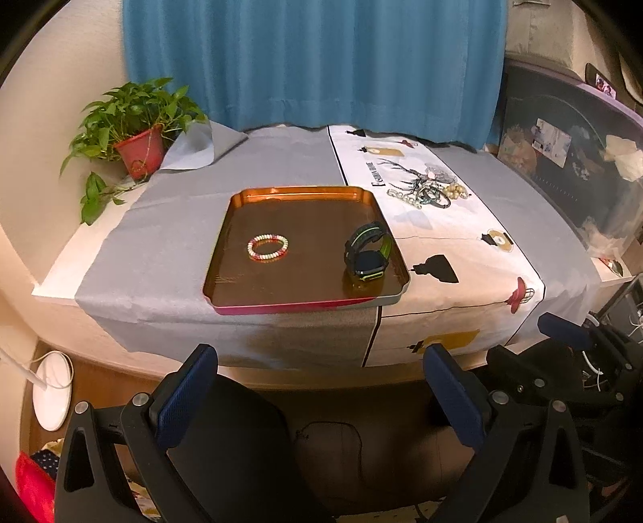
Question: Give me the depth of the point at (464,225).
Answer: approximately 39.6 centimetres

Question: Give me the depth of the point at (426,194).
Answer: approximately 45.8 centimetres

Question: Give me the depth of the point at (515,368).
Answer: approximately 10.3 centimetres

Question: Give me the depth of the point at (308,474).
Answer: approximately 52.0 centimetres

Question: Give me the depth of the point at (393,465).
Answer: approximately 53.0 centimetres

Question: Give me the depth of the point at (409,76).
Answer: approximately 53.3 centimetres

